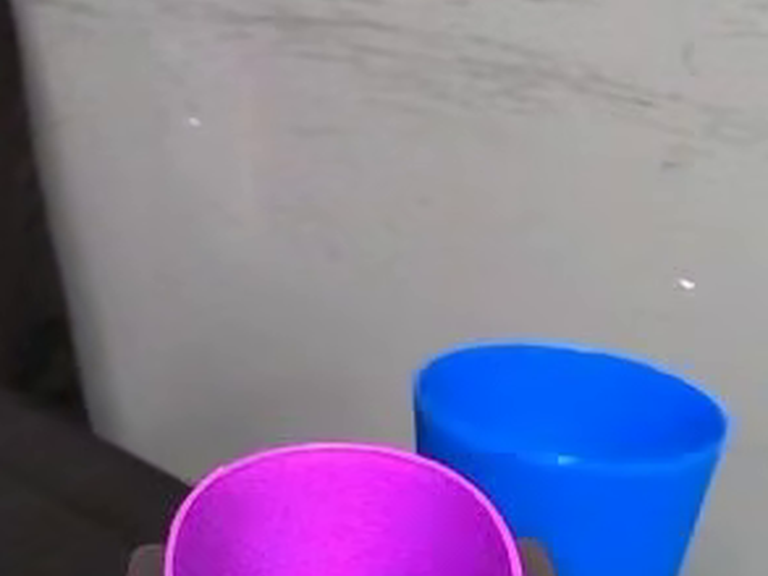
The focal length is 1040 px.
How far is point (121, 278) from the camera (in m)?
0.973
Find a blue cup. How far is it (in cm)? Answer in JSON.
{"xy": [612, 412], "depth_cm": 24.2}
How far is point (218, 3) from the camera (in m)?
0.770
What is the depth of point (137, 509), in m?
0.479
